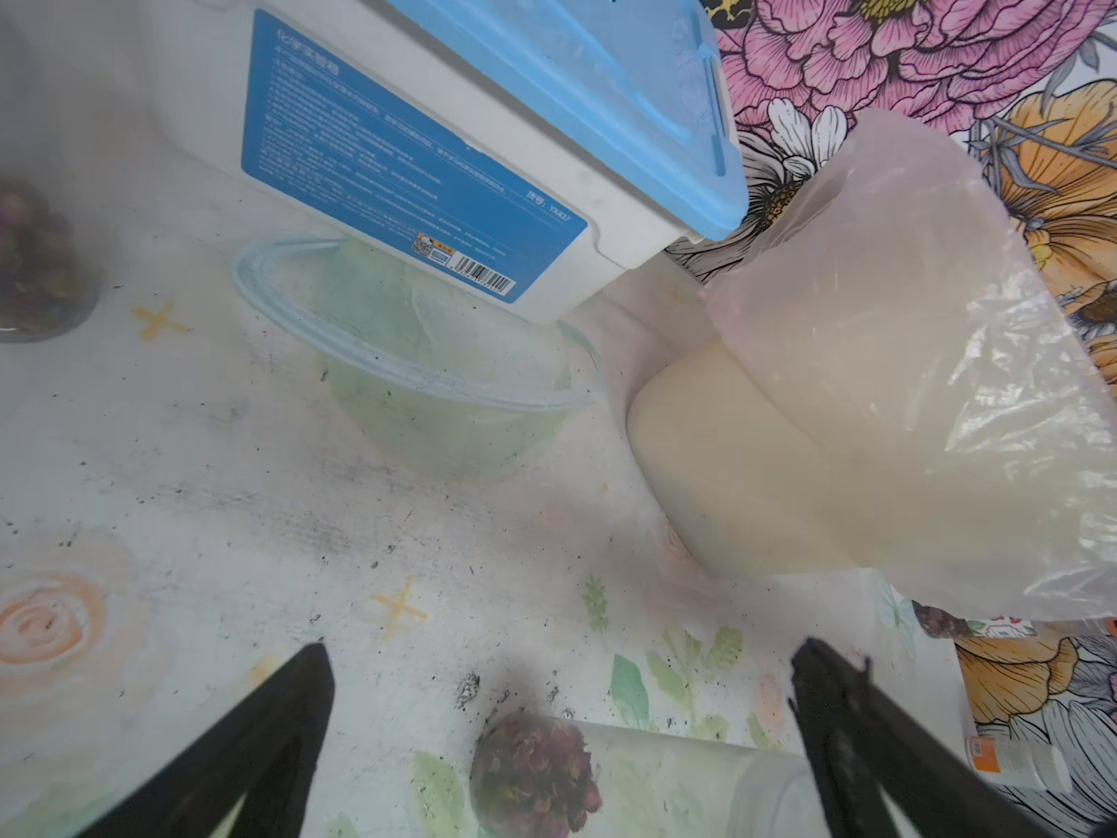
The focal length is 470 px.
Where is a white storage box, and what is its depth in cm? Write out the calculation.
Pixel: (521, 161)
Edge pixels: (205, 160), (740, 160)
Size in pixels = 740 - 205 = 535 px
Real size ≈ 30.8 cm
Distance = focal length * real size / size in pixels = 470 * 30.8 / 535 = 27.1 cm
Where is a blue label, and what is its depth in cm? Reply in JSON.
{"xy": [344, 146], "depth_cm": 25.0}
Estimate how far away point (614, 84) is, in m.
0.23
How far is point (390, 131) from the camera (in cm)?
24.0
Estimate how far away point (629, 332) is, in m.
0.47
